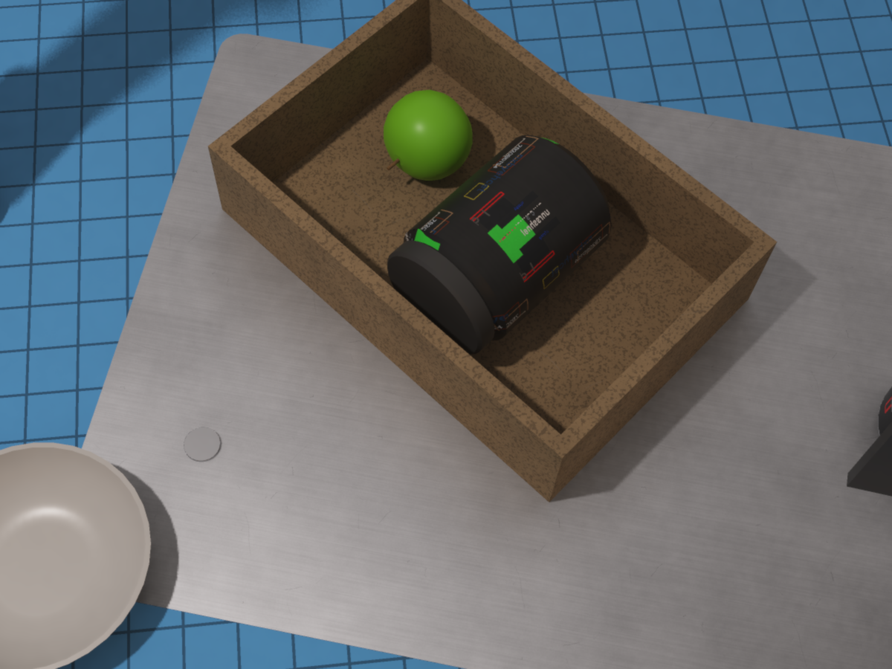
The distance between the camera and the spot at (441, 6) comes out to 35.2 inches.
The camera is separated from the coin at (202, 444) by 32.2 inches.
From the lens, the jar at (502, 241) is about 31.1 inches away.
